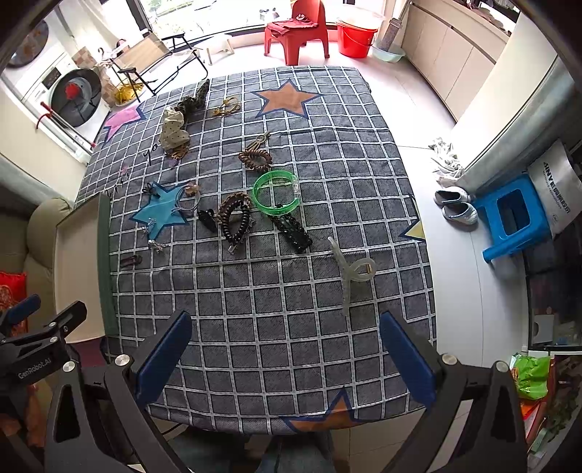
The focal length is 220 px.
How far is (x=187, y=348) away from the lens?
0.964ft

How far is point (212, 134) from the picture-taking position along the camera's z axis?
1.284 ft

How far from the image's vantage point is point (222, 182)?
361 millimetres

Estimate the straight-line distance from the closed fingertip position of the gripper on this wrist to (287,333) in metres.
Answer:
0.18

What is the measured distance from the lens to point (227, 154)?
37.6cm

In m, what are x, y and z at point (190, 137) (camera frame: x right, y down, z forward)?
(-0.197, -0.232, 0.397)

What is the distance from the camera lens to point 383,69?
1224mm

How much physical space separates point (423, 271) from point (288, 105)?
16.11 inches

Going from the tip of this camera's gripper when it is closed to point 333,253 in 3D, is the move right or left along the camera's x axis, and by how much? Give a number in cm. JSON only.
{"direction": "right", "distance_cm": 6.8}

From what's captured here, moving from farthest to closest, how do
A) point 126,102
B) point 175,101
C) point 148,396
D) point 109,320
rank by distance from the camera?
point 126,102, point 175,101, point 109,320, point 148,396

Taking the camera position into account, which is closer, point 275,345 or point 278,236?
point 275,345

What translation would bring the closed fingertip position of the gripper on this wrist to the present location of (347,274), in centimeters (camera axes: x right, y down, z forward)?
(8.1, -0.2, 15.6)

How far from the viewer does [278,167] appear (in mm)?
361

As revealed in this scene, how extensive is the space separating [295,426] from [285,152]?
0.45 m

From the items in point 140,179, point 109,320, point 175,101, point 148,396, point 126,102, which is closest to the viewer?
point 148,396

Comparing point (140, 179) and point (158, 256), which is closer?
point (158, 256)

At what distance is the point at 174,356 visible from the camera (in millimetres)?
90

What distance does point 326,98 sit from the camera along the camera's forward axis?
15.94 inches

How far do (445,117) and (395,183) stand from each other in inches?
56.48

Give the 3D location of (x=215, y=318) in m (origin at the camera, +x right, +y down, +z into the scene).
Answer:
(-0.102, 0.102, 0.305)

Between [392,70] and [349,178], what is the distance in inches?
69.79

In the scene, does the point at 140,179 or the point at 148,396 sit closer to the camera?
the point at 148,396

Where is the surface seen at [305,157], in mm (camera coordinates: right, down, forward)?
(35, -157, 364)

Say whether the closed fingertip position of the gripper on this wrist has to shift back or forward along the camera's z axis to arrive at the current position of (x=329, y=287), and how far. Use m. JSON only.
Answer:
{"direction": "forward", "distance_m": 0.179}

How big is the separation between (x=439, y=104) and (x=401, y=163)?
150.8 centimetres

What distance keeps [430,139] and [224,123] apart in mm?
1251

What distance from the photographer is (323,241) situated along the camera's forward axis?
1.067ft
